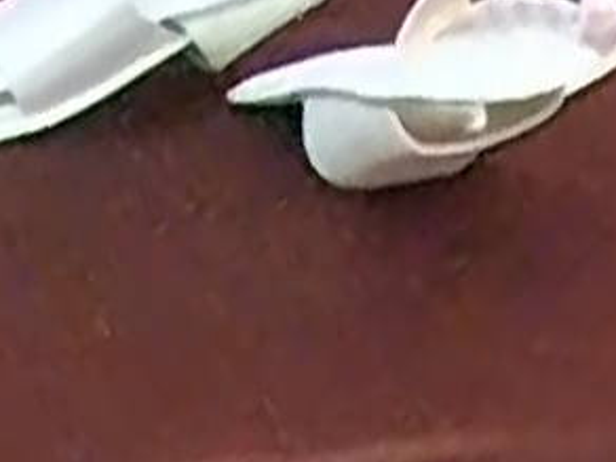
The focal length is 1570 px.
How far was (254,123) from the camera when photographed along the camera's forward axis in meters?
0.737

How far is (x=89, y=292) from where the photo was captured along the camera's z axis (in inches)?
31.09

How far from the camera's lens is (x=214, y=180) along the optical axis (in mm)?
765

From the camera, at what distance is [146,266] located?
79.5 cm

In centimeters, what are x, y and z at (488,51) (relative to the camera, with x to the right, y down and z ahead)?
(9.0, -9.0, 80.6)

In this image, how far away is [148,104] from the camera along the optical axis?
28.99 inches

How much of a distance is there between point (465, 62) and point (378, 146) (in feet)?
0.549

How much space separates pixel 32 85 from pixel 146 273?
0.131m

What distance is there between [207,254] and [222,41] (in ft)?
0.380

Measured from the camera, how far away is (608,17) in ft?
2.490

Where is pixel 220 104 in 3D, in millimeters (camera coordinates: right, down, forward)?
(-42, -61, 761)

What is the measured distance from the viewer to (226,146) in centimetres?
76.2

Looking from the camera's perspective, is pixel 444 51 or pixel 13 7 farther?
pixel 444 51

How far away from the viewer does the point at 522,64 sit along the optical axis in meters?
0.813

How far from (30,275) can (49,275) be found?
0.010 meters

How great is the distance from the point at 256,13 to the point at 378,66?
69 millimetres

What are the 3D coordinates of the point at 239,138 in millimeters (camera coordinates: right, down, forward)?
(-33, -44, 751)

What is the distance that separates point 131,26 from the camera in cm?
71.1

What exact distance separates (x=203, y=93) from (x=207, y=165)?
35mm
